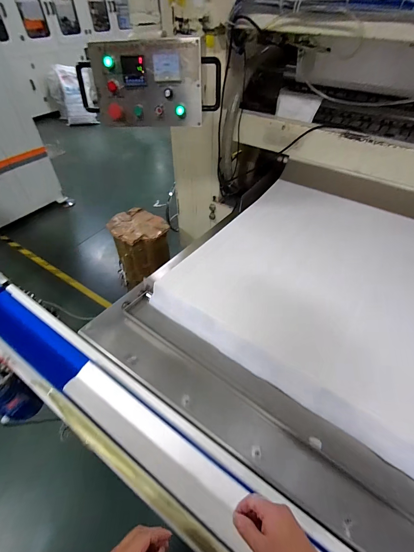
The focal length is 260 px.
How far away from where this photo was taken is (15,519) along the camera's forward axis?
1.10 m

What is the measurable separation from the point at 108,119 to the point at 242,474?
1.07 metres

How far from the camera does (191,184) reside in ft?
4.97

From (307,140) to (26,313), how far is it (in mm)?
1188

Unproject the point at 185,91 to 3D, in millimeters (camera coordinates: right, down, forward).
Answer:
(-67, -561, 799)

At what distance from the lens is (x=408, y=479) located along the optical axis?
1.874ft

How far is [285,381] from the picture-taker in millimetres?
724

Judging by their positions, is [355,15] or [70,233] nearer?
[355,15]

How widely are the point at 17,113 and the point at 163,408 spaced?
243.6 cm

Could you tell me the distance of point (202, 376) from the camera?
2.351 feet

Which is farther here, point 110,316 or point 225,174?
point 225,174

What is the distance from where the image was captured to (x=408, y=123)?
1.03 metres

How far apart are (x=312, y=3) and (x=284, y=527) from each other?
1.16 metres

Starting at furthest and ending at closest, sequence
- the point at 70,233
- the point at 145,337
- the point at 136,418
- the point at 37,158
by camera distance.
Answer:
the point at 70,233 → the point at 37,158 → the point at 145,337 → the point at 136,418

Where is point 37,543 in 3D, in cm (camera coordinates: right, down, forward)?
(-67.1, 106.0, 104.2)

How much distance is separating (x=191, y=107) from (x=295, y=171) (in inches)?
31.61

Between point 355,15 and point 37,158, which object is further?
point 37,158

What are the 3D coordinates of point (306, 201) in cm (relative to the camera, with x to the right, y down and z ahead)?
(50.4, -37.4, 132.9)

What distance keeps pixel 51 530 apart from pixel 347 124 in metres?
2.11

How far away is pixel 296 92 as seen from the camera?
1077 millimetres

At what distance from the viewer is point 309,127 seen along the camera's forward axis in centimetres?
98.9

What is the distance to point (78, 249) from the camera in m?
2.53

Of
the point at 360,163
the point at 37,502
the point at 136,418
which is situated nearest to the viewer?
the point at 136,418
